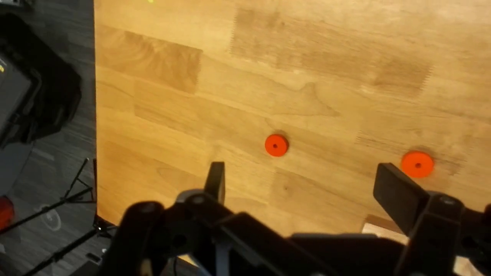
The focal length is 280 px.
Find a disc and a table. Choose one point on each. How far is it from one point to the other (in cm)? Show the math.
Disc: at (277, 145), depth ≈ 44.3 cm
Table: at (318, 107), depth ≈ 41.1 cm
Offset across the image ≈ 7.9 cm
Depth offset = 44.3 − 41.1 = 3.2 cm
Distance = √(offset across the image² + depth offset²) = √(7.9² + 3.2²) = 8.5 cm
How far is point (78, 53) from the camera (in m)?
1.536
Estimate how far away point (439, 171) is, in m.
0.377
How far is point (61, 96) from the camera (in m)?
1.546
